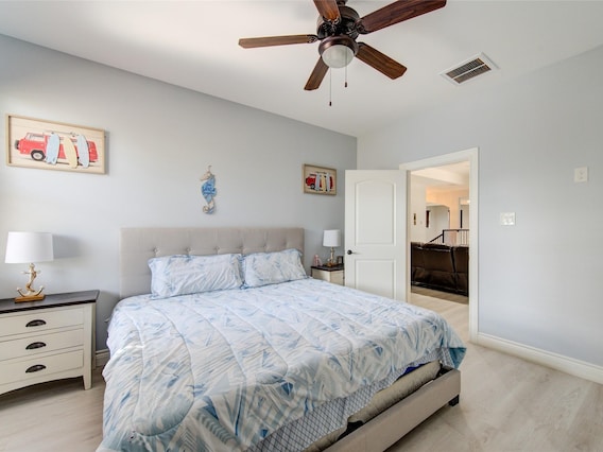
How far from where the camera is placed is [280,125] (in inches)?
140

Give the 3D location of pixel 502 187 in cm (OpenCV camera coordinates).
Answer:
(208, -40, 266)

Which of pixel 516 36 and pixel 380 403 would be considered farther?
pixel 516 36

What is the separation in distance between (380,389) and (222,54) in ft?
9.06

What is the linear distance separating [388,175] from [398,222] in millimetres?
655

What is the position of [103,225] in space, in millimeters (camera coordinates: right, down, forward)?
(-1773, -5, 2509)

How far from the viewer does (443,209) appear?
10878 millimetres

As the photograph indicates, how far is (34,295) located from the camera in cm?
211

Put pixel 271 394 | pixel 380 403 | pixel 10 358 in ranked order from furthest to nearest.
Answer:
pixel 10 358
pixel 380 403
pixel 271 394

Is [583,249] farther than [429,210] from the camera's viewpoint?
No

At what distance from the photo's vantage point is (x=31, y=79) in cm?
228

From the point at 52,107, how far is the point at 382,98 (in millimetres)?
3126

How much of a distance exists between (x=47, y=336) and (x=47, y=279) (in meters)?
0.52

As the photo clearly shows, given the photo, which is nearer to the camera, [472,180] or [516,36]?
[516,36]

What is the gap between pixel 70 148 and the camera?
238 centimetres

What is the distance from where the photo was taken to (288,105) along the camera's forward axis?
3.26m

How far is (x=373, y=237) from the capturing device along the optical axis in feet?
12.0

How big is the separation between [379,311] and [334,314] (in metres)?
0.32

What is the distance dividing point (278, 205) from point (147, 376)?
2585 mm

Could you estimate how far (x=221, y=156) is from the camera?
310 cm

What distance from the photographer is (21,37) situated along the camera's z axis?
7.31 feet

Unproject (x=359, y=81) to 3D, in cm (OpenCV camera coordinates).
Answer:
(59, -147, 269)

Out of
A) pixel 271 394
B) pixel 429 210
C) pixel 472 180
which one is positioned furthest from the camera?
pixel 429 210
